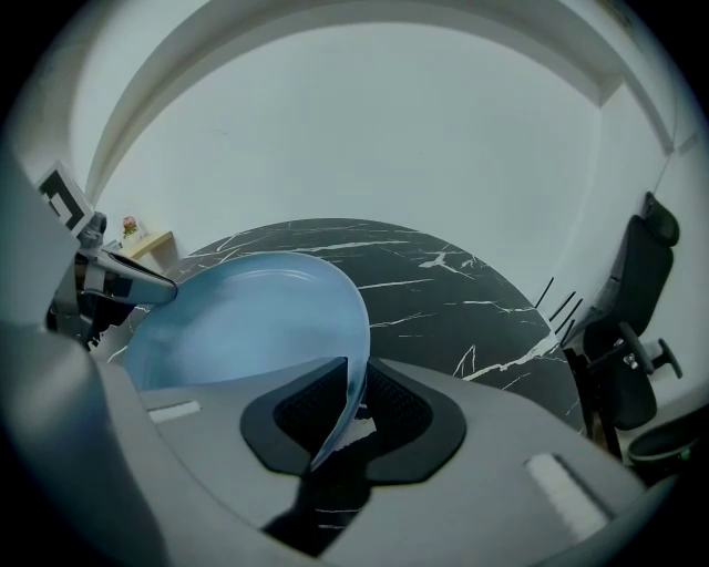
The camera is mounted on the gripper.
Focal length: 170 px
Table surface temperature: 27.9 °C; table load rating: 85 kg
Q: Let me know the depth of the surface at column 252, row 286. (in meters)
A: 0.173
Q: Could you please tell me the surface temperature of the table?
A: 27.9 °C
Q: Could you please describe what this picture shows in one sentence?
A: A wide-angle wrist or gripper camera view shows a light blue plate between the gripper's dark fingers above a black table with white marble-like veins, with a black office chair off to the right.
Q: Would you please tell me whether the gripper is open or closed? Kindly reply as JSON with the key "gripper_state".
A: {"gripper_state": "closed"}
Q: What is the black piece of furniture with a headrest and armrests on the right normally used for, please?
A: Sitting on
Q: Could you estimate how much farther the surface at column 343, row 145 is from the camera than the plate at column 249, row 316? (in meters)
A: 0.214
